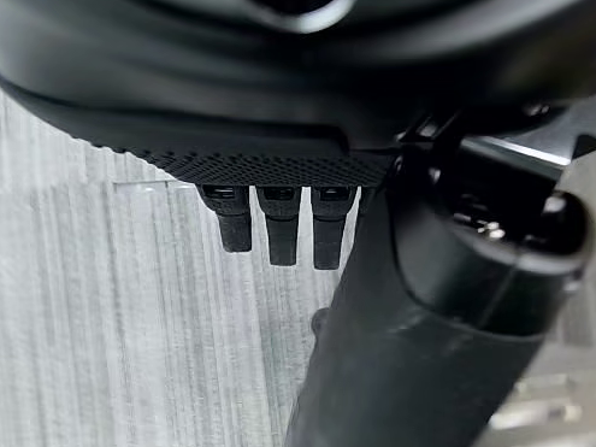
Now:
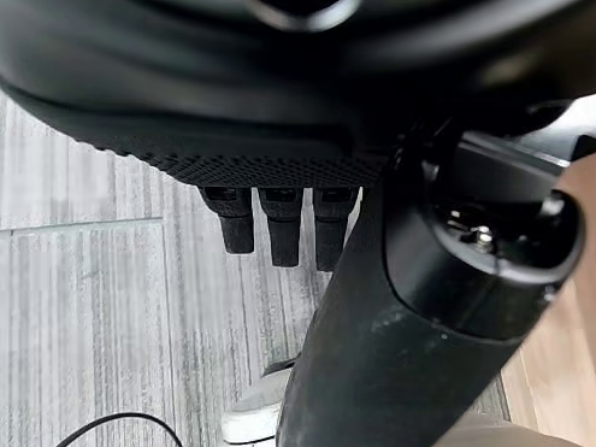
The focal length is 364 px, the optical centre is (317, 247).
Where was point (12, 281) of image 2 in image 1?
[172, 233]
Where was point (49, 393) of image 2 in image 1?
[218, 337]
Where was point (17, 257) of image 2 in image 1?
[174, 209]
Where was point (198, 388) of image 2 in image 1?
hidden
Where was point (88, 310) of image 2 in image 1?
[246, 262]
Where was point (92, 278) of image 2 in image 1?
hidden
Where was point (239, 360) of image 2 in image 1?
hidden
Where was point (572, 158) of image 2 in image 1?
on the gripper
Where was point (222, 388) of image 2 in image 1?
hidden
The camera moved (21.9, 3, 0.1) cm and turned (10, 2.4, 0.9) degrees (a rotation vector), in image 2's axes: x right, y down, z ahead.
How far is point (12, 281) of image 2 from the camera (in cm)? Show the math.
In image 1: (172, 233)
Lens distortion: small
With the camera's turn undone = (172, 233) rotated by (-10, -2.4, -0.9) degrees = (153, 300)
Shift in x = 153 - 12 = 141 px
Pixels from centre = 153 - 317 = -164 px
Depth = (focal length × move right - pixels from centre × move ahead) / shift = (364 × 21.9 - (-164) × 0.1) / 141 = (7971.6 - (-16.4)) / 141 = 7988 / 141 = 56.7 cm
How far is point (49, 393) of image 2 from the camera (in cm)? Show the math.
In image 1: (218, 337)
Lens distortion: small
With the camera's turn undone = (218, 337) rotated by (-10, -2.4, -0.9) degrees = (197, 412)
Shift in x = 197 - 49 = 148 px
Pixels from centre = 197 - 317 = -120 px
Depth = (focal length × move right - pixels from centre × move ahead) / shift = (364 × 21.9 - (-120) × 0.1) / 148 = (7971.6 - (-12)) / 148 = 7983.6 / 148 = 53.9 cm
